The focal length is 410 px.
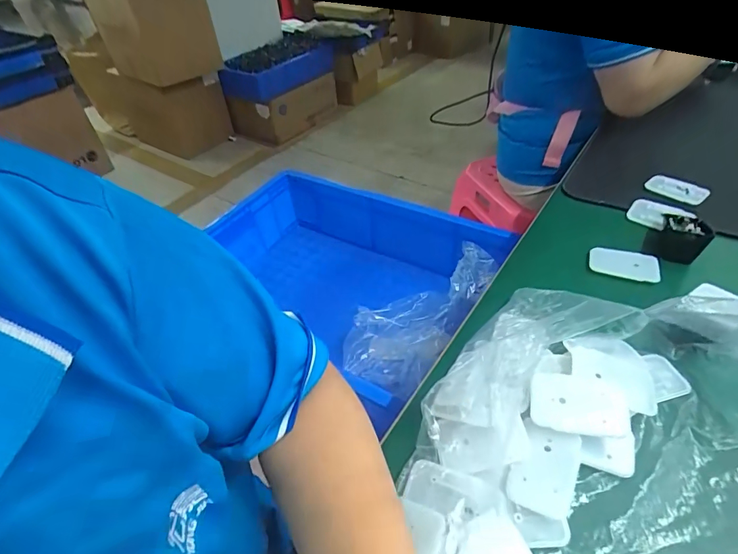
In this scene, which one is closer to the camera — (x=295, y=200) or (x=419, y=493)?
(x=419, y=493)

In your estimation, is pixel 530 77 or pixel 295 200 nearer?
pixel 530 77

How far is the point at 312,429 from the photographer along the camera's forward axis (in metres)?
0.262

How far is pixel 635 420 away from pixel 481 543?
0.164 meters

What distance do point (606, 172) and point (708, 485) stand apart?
0.448m

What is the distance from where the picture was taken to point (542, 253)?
1.587ft

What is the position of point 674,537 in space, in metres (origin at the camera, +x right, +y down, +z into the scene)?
(0.204, 0.174, 0.274)

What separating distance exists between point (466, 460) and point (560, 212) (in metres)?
0.364

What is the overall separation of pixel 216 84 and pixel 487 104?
4.913 ft

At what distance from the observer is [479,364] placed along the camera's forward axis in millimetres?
357

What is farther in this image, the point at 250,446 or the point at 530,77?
the point at 530,77

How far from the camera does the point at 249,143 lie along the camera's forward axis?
89.79 inches

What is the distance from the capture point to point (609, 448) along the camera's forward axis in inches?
12.39

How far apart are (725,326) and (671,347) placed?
0.066m

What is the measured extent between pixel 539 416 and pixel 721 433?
14.5cm

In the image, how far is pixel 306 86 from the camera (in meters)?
2.007

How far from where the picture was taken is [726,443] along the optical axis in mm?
316

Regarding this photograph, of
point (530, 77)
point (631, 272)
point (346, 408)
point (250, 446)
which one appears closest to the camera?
point (250, 446)

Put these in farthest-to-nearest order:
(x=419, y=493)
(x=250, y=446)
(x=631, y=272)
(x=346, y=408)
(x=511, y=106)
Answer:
1. (x=511, y=106)
2. (x=631, y=272)
3. (x=419, y=493)
4. (x=346, y=408)
5. (x=250, y=446)

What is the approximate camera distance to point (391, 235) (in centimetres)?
86.5

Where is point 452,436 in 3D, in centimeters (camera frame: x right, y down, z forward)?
(6.7, 12.9, 33.0)

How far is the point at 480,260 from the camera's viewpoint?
0.654 meters

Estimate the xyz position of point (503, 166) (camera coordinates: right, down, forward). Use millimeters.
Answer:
(302, -247, 917)
